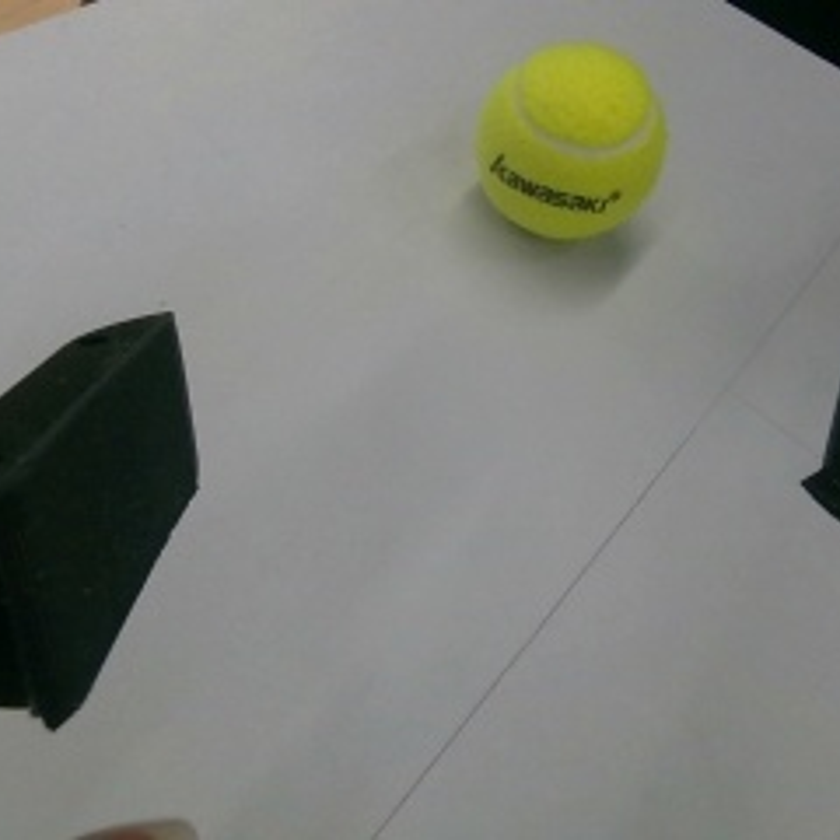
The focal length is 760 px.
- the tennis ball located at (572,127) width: 2.5 inches.
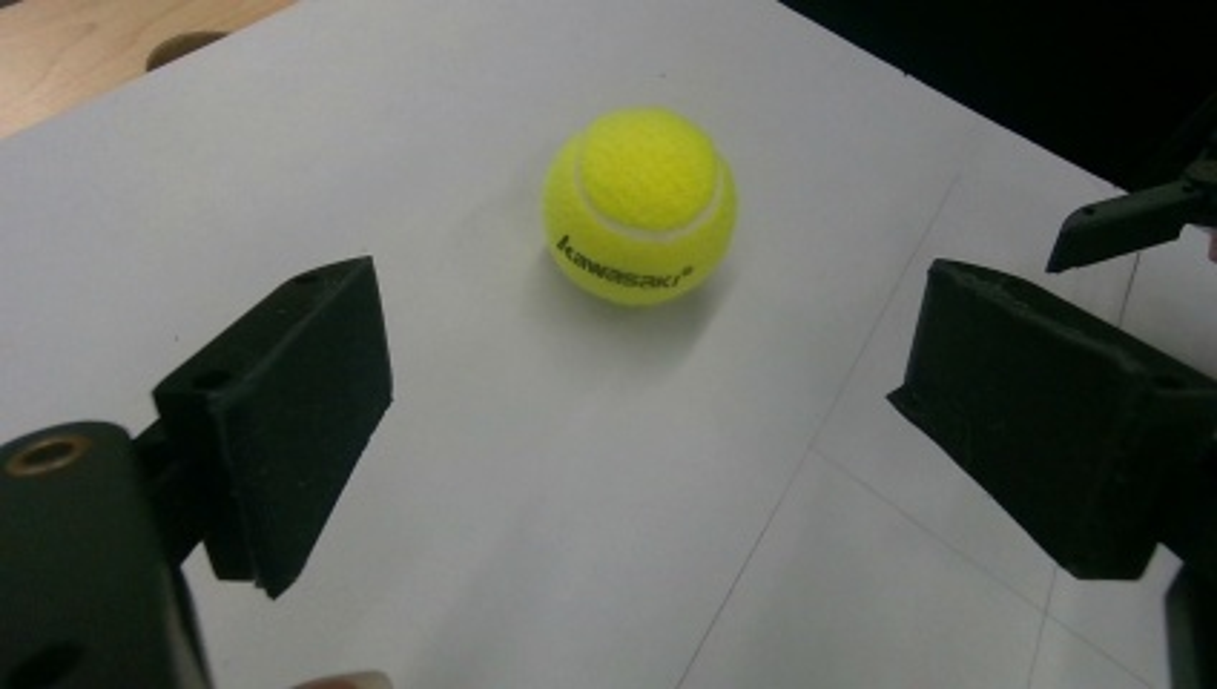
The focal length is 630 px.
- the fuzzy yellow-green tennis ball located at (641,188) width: 2.4 inches.
